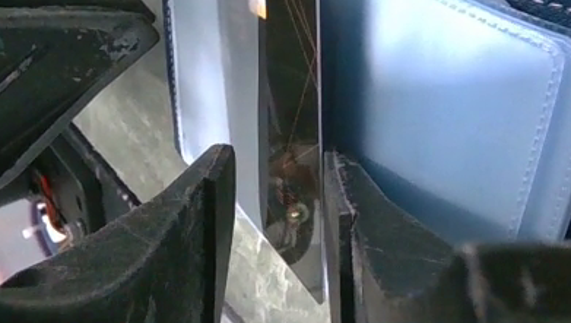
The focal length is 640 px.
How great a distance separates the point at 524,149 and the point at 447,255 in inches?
1.40

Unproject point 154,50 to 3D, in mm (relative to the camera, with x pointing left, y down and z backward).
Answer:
(50, -43, -241)

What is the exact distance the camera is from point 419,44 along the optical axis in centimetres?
12.1

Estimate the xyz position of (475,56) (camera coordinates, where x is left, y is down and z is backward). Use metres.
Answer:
(-0.034, -0.019, -0.112)

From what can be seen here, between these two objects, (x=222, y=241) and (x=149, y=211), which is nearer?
(x=149, y=211)

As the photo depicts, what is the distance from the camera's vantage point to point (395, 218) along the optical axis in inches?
3.95

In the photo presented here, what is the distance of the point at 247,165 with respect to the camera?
18.6cm

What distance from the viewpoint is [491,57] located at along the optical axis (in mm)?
109

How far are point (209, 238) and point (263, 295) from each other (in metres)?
0.126

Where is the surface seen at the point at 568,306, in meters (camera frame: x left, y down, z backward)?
(-0.015, 0.007, -0.034)

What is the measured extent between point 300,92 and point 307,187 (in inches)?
1.04

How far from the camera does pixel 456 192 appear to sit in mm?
128

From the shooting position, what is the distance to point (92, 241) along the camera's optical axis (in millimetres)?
96

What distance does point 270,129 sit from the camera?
0.552ft

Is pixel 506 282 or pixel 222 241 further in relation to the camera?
pixel 222 241

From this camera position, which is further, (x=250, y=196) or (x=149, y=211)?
(x=250, y=196)

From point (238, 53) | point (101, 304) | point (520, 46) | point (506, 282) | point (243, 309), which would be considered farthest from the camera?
point (243, 309)

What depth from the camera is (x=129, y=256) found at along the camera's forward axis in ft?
0.286

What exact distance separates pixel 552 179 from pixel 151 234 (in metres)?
0.068

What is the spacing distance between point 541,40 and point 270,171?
0.091m

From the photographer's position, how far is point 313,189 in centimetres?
16.1

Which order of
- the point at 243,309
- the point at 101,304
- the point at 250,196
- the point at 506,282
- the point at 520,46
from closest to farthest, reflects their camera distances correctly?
the point at 506,282
the point at 101,304
the point at 520,46
the point at 250,196
the point at 243,309

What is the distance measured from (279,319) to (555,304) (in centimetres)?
20.7
